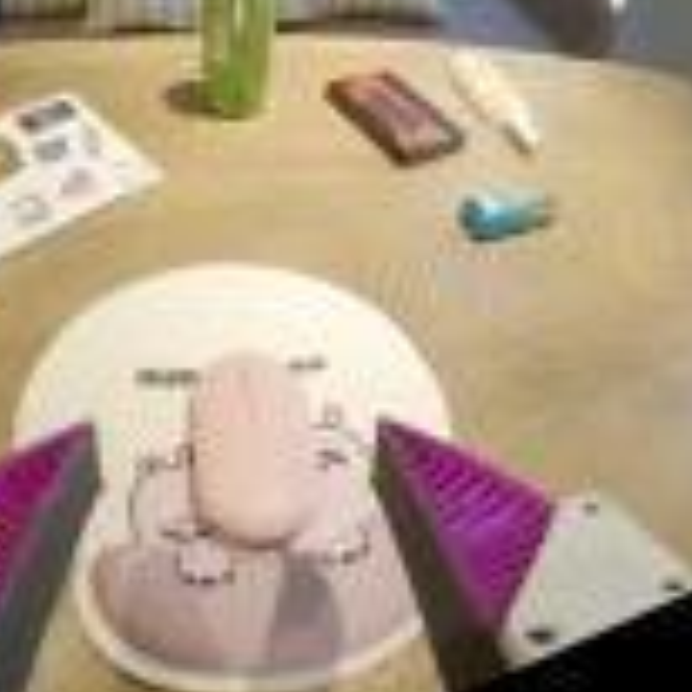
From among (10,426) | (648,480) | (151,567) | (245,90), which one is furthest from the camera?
(245,90)

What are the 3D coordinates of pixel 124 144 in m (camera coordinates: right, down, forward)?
(-0.170, -0.154, 0.413)

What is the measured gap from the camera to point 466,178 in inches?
18.70

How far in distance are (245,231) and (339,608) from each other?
0.823ft

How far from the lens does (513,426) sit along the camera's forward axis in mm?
342

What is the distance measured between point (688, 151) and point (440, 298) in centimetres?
47.5

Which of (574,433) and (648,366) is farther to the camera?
(648,366)

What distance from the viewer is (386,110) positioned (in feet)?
1.596

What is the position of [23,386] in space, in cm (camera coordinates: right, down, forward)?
(-17.1, 2.9, 28.6)

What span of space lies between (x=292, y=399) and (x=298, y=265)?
0.112m

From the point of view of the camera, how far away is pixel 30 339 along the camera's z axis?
0.996 ft

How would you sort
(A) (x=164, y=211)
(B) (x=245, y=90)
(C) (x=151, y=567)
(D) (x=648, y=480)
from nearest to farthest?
(C) (x=151, y=567)
(D) (x=648, y=480)
(A) (x=164, y=211)
(B) (x=245, y=90)

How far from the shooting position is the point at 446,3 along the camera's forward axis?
3.949 feet

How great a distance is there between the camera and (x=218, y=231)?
383mm

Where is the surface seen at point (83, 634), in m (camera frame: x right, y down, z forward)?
(-0.107, 0.140, 0.226)

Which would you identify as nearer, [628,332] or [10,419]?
[10,419]

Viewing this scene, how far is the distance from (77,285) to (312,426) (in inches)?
6.56

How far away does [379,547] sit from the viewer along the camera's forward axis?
27.0cm

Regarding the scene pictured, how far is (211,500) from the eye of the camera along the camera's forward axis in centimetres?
26.0

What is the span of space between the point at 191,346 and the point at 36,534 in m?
0.230

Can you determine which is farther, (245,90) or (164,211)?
(245,90)

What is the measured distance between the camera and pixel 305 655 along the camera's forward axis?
23.8 cm

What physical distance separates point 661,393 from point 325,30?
994 mm
